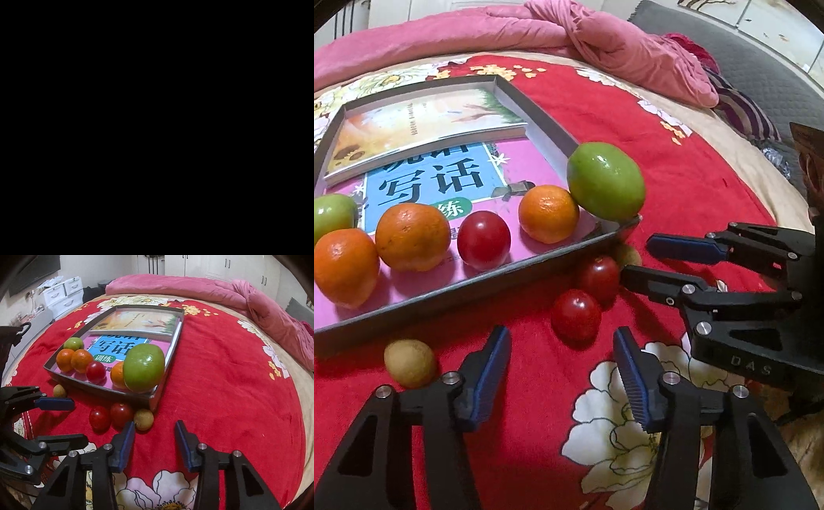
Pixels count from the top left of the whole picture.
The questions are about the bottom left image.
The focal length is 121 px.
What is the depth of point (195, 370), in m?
0.17
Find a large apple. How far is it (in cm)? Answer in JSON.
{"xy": [144, 370], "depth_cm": 10.3}
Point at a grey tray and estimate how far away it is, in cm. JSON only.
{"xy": [94, 387], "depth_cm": 12.6}
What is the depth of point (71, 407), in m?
0.14
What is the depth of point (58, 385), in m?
0.15
